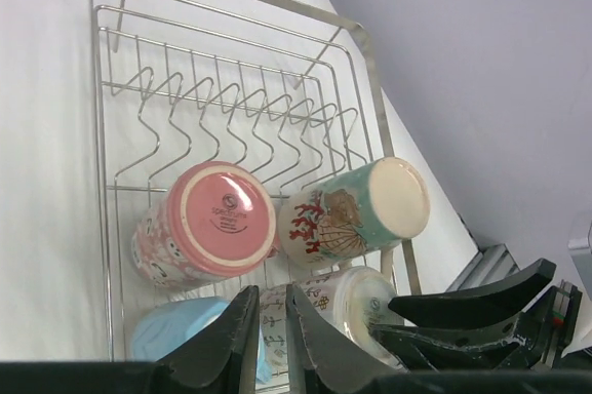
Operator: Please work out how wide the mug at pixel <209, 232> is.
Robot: roughly 76 mm
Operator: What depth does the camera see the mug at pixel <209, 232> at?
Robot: Estimated at 278 mm.
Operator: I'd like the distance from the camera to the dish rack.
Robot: It's 478 mm away.
